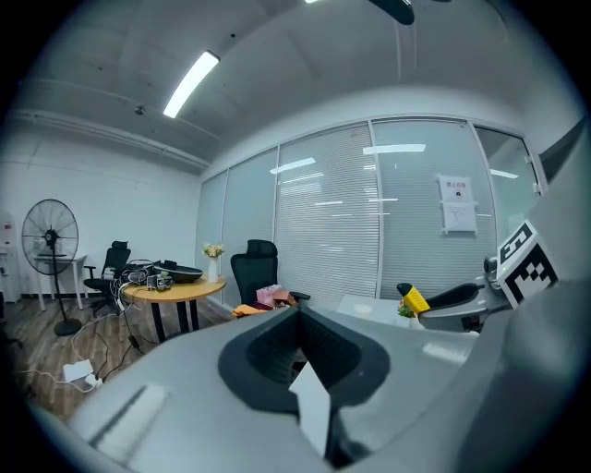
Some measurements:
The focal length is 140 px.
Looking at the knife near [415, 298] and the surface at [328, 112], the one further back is the surface at [328, 112].
